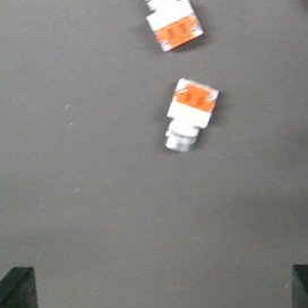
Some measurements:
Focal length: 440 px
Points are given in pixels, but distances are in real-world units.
<question>What is the direct line distance between the spot at x=180, y=60 and the spot at x=289, y=1?</question>
<answer>Around 113 millimetres.</answer>
<question>What is the direct line distance between the spot at x=212, y=15 and the spot at x=62, y=195?</question>
<answer>Around 235 millimetres.</answer>
<question>What is the direct line distance between the spot at x=42, y=239 and the spot at x=52, y=6?</question>
<answer>Around 240 millimetres.</answer>
<question>From the camera's point of view, is the spot at x=62, y=195 more than 200 millimetres away?</question>
<answer>Yes.</answer>
<question>Which has the larger depth value, the spot at x=289, y=1 or the spot at x=177, y=247?</question>
<answer>The spot at x=177, y=247.</answer>
